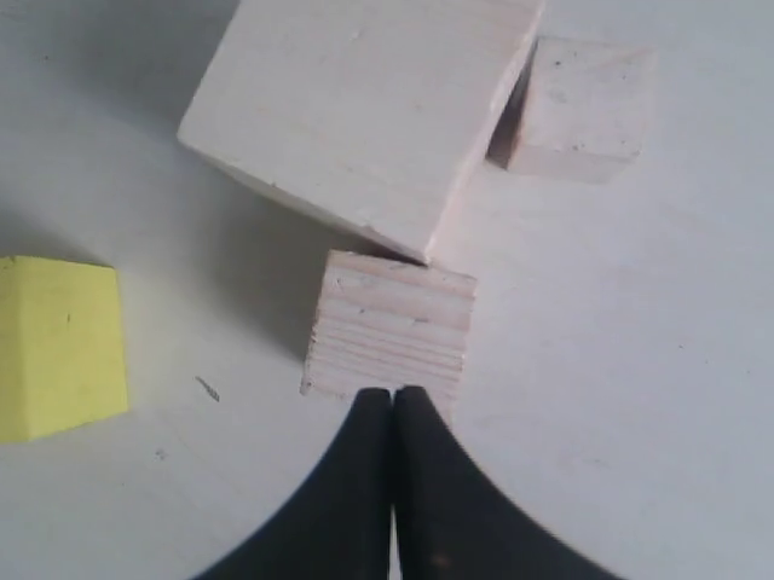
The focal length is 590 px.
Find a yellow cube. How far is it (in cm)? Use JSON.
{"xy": [63, 369], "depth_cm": 21.2}
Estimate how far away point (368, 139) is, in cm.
16.8
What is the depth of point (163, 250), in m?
0.258
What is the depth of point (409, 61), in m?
0.169
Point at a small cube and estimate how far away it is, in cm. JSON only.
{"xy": [393, 319], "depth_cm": 19.3}
